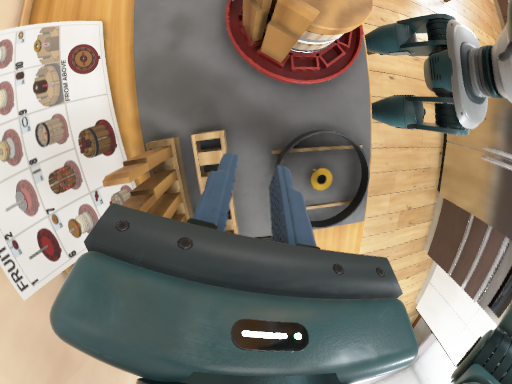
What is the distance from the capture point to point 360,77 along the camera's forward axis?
313mm

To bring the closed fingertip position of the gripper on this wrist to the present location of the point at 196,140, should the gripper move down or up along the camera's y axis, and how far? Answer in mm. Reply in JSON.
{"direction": "up", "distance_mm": 65}

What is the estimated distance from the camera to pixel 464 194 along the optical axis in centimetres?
106.3

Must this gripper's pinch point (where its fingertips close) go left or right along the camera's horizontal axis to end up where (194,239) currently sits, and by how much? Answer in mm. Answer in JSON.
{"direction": "left", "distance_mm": 17}

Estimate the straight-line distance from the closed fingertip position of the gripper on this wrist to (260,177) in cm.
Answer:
21.8

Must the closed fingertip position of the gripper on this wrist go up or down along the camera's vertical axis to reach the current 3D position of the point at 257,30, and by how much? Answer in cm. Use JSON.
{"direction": "up", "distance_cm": 19.8}

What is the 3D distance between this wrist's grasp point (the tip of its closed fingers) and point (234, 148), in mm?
208

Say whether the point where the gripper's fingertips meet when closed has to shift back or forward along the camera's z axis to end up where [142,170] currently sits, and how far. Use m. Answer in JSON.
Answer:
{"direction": "forward", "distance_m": 0.063}

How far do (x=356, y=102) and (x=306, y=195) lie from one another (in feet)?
0.650

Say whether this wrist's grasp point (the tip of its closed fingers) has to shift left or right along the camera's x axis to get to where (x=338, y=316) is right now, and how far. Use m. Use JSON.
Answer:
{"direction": "right", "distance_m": 0.024}

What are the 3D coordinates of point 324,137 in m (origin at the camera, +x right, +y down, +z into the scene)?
(0.120, -0.096, 0.350)

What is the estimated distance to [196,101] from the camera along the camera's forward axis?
12.48 inches

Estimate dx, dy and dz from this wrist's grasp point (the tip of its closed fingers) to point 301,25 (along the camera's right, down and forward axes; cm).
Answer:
(4.4, -14.2, 0.1)

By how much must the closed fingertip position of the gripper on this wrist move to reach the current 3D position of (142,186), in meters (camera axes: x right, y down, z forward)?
(-0.151, 0.007, 0.105)

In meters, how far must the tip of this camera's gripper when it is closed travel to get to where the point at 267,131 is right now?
0.210

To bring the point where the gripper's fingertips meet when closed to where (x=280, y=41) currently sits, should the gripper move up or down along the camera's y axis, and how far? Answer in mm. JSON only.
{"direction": "up", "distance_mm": 160}

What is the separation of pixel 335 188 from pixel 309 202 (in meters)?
0.058

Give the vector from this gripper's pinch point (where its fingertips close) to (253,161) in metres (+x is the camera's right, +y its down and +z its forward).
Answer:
(-0.003, -0.037, 0.207)

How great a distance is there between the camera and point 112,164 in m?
0.320

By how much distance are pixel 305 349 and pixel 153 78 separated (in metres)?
0.392
